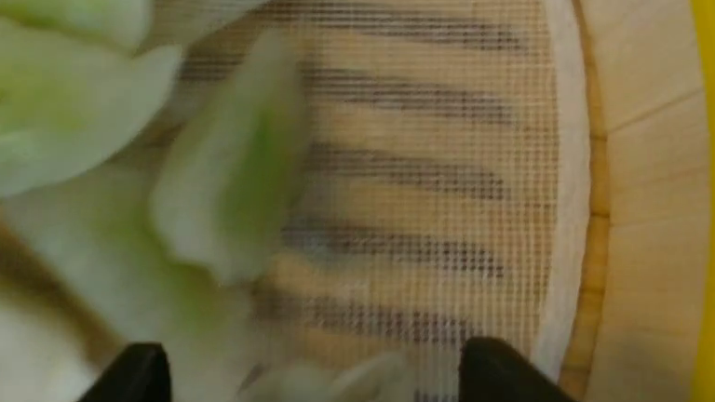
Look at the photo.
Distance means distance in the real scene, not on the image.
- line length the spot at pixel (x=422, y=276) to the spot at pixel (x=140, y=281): 52 mm
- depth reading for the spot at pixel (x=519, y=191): 160 mm
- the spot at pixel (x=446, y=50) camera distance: 164 mm
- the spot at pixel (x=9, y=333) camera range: 134 mm
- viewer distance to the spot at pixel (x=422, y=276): 158 mm
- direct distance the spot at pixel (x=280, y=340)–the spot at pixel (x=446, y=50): 63 mm
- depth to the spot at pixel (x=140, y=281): 139 mm
